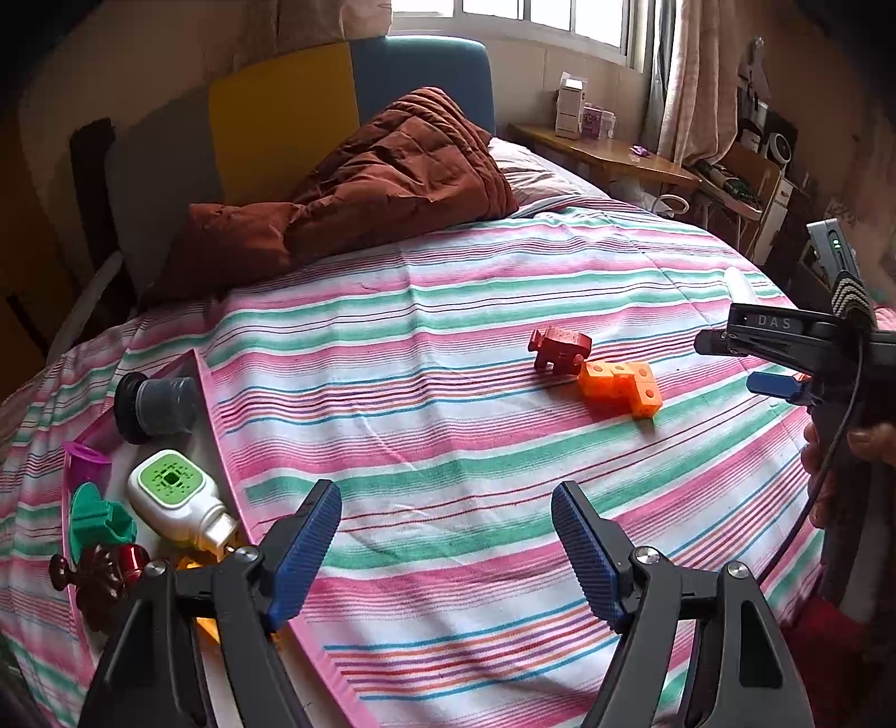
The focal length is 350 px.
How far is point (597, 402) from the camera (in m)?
0.243
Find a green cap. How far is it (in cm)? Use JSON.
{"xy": [174, 499], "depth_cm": 13.9}
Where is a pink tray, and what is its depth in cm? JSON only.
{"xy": [205, 392], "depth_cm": 20.2}
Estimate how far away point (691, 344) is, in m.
0.288
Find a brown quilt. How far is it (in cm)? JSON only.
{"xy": [364, 196], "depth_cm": 33.6}
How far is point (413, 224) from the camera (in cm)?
37.4
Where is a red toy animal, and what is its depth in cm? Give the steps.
Location: (559, 348)
Endpoints: (554, 374), (563, 328)
Span in pixels = sqrt((563 - 554)**2 + (374 - 328)**2) = 47 px
Actual span ~ 3.6 cm
Distance from the camera = focal length * actual span / span in pixels = 350 * 3.6 / 47 = 26.8 cm
